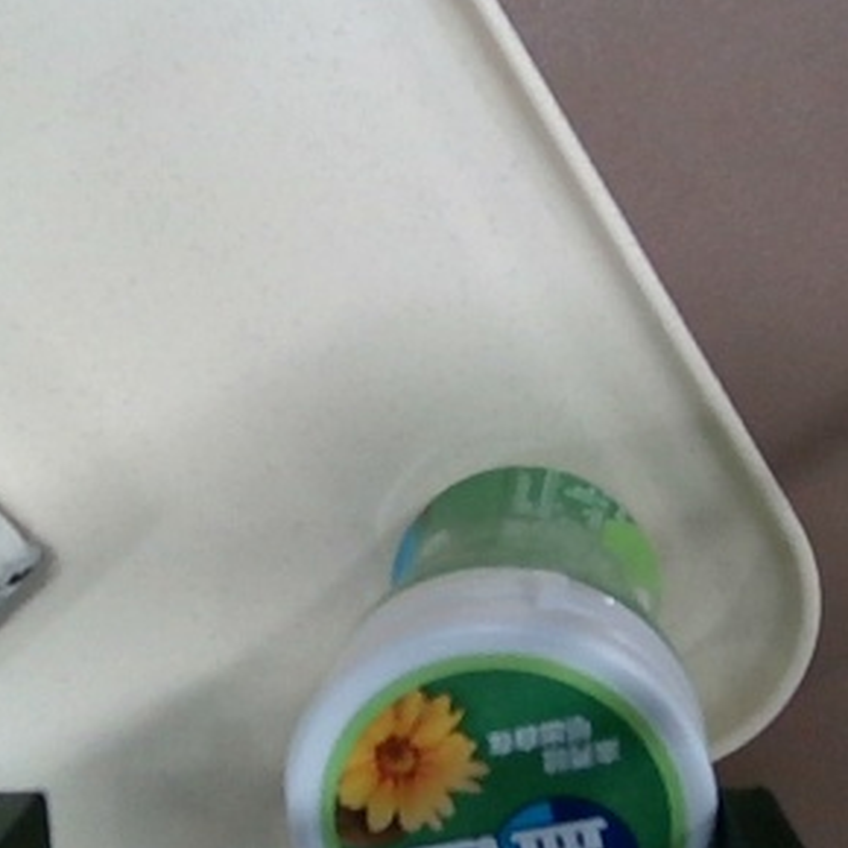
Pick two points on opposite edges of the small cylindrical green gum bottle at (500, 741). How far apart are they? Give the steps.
Physical span ≈ 5.2 cm
Edge pixels: (283, 800), (690, 690)
Span in pixels = √((690 - 283)² + (800 - 690)²) = 422 px
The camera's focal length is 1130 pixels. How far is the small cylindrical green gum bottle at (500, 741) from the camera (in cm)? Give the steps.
Depth = focal length × physical span / span in pixels = 1130 × 5.2 / 422 = 13.9 cm
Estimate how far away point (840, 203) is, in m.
0.206
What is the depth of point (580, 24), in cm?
20.1
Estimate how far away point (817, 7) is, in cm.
19.9
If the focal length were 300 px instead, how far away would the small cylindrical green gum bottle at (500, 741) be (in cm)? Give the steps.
Depth = focal length × physical span / span in pixels = 300 × 5.2 / 422 = 3.7 cm
